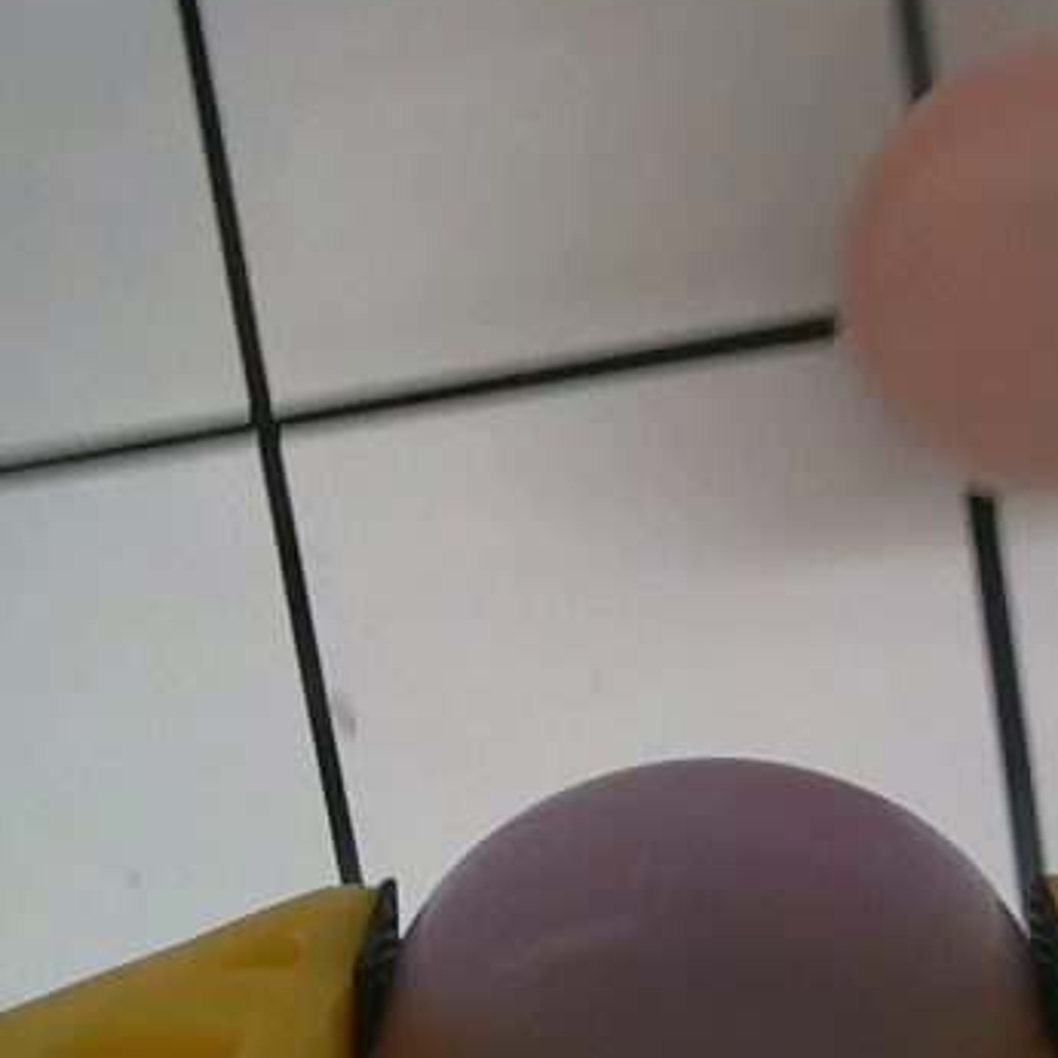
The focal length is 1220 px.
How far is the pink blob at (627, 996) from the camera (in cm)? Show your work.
Physical size ≈ 4.3 cm
Edges: (394, 996), (1031, 996)
Apparent size = 1031 - 394 = 637 px
Depth = focal length · physical size / apparent size = 1220 · 4.3 / 637 = 8.2 cm
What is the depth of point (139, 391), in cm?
18.3
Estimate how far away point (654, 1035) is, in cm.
7.4
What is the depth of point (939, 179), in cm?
13.0
